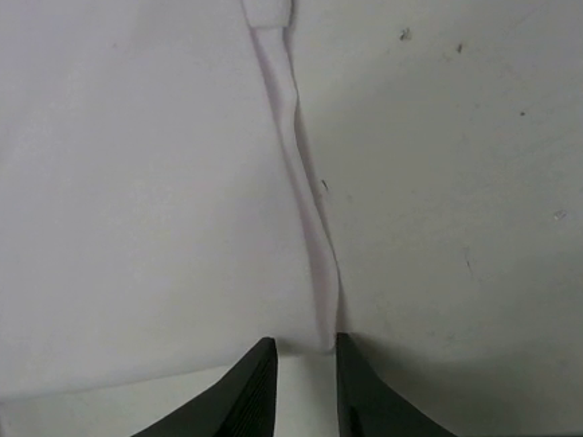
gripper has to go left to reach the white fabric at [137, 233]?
Yes.
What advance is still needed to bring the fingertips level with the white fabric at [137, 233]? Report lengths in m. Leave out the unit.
0.072
